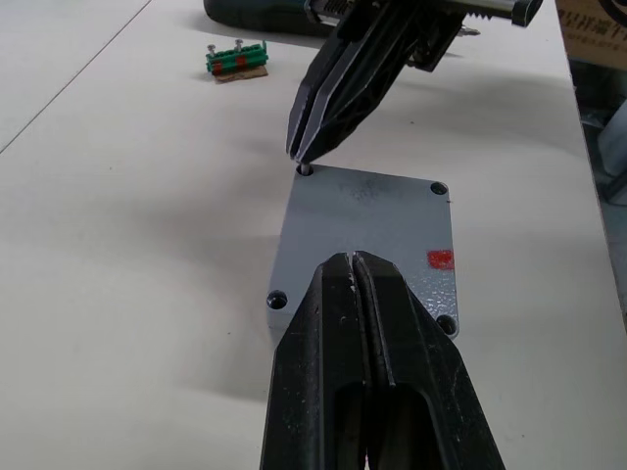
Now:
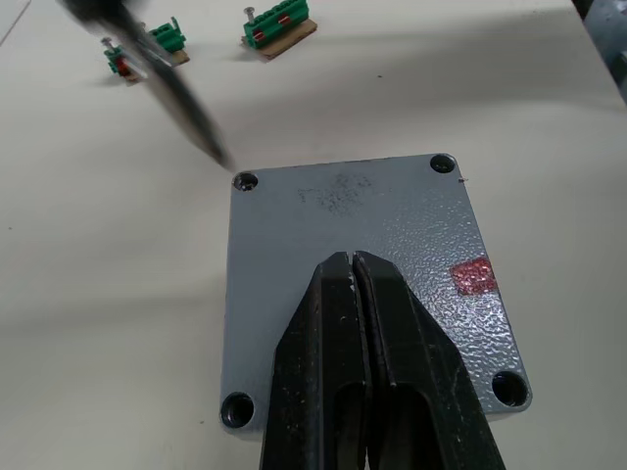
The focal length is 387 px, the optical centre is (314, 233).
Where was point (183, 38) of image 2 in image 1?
[267, 57]
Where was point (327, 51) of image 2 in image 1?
hidden
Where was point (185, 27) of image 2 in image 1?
[268, 50]
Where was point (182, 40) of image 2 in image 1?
[265, 59]
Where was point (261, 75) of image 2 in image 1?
hidden
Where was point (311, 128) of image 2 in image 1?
[351, 145]
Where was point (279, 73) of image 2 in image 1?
hidden
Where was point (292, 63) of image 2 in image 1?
hidden
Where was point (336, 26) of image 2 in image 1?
hidden
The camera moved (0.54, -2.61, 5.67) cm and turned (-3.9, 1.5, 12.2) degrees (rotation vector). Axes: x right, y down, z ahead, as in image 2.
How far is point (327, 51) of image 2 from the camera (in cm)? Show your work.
In image 1: hidden, so can't triangulate
Depth by eye ≈ 24.3 cm
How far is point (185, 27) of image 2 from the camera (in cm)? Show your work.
In image 1: (268, 50)
Lens distortion: small
With the camera's turn undone = (268, 50) rotated by (3.9, -1.5, -12.2) degrees = (214, 32)
Shift in x = 214 − 185 = 29 px
Pixels from centre = 214 − 314 = -100 px
Depth = (focal length × move right − pixels from centre × move ahead) ÷ shift = (387 × 0.54 − (-100) × 5.67) ÷ 29 = (208.98 − (-567)) ÷ 29 = 775.98 ÷ 29 = 26.8 cm
